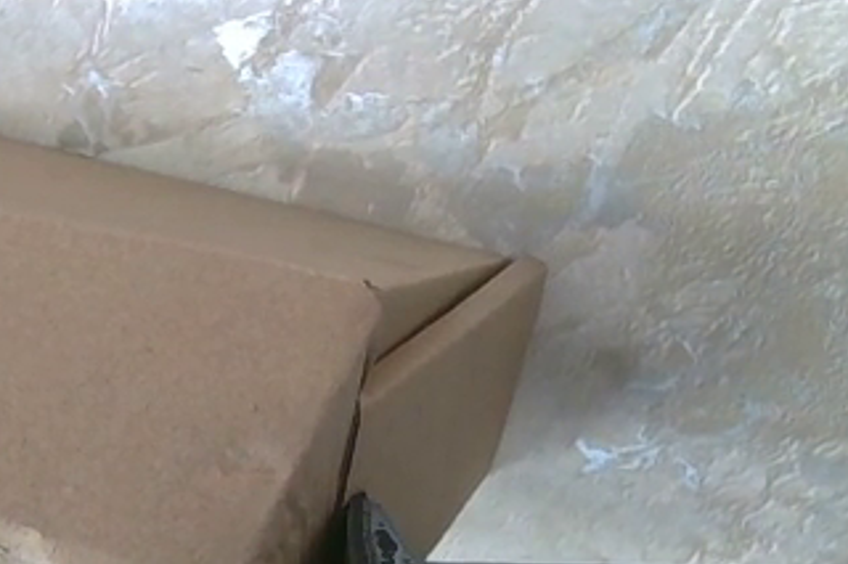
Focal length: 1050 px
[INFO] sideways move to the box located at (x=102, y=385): 1in to the left.
